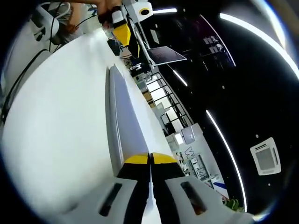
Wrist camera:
The point at column 205, row 158 appears at a camera distance of 4.15 m.
The point at column 111, row 79 appears at a camera distance of 0.20 m.
As for the point at column 190, row 136 and the point at column 87, row 66, the farther away is the point at column 190, row 136.
The point at column 208, row 126 appears at a camera distance of 4.22 m.
